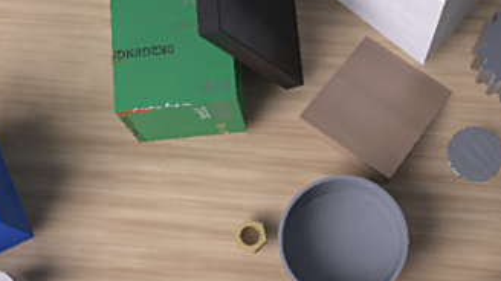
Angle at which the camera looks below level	74°
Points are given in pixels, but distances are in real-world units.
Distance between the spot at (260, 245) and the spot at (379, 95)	8.7 cm
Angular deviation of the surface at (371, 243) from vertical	90°
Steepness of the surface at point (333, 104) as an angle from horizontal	14°
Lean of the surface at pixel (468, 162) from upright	90°
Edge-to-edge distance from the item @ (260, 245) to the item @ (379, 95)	4.7 cm
